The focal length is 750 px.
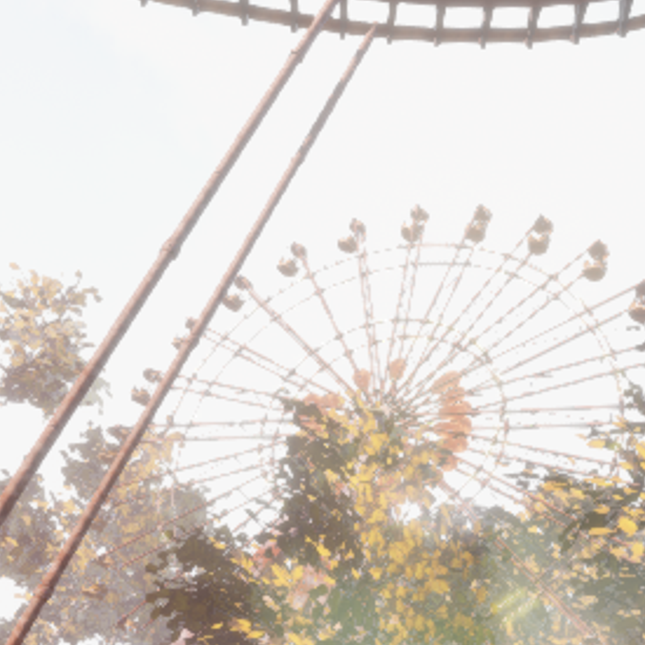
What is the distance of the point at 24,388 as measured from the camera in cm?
6804

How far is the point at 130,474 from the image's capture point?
79.3 meters

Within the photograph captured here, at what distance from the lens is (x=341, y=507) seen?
32.2m

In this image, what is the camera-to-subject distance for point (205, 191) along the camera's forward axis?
411 inches

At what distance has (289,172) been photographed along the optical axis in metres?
13.6

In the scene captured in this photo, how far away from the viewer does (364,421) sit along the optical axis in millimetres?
31492

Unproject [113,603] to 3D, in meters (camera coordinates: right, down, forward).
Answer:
(-20.97, 29.43, 78.60)

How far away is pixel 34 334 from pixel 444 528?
50.3 meters

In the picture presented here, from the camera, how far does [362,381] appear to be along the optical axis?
5706 centimetres

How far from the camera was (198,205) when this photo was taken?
10322 millimetres

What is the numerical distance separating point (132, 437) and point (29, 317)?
69431 mm

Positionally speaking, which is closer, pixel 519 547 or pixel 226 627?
pixel 226 627

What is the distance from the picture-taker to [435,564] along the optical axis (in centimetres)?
2760

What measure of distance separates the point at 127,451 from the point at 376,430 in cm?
2253

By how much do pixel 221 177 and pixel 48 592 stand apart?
5.70 metres

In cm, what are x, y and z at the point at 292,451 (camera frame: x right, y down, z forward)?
(-112, 559, 3169)

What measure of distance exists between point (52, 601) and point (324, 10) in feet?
257

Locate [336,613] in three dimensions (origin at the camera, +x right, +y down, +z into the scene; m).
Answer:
(0.51, 9.97, 24.66)

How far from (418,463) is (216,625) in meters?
10.8
